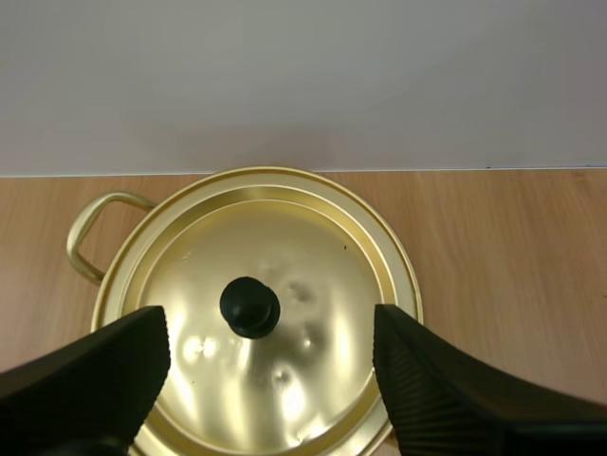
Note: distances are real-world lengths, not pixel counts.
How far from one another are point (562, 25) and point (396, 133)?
106 mm

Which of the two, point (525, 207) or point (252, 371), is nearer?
point (252, 371)

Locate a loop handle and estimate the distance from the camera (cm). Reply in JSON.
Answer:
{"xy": [92, 228], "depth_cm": 28.9}

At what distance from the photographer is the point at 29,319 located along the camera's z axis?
26.6 cm

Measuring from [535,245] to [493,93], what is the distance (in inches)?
4.91

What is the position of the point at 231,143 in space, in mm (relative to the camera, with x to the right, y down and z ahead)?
(-57, -60, 267)

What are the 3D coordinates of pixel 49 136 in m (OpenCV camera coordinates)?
(-0.182, -0.063, 0.255)

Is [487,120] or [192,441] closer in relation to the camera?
[192,441]

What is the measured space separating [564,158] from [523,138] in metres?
0.054

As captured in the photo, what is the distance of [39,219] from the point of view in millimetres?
294

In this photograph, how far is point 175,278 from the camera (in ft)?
0.663

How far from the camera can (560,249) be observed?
10.70 inches

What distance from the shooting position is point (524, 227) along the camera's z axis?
27.9 centimetres

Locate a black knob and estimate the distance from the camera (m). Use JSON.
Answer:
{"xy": [248, 308], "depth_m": 0.172}

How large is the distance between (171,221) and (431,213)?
0.620 feet

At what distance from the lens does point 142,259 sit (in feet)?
0.657

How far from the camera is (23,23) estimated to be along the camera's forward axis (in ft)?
0.564

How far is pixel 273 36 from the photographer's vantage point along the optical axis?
0.179 m

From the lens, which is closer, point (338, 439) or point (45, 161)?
point (338, 439)
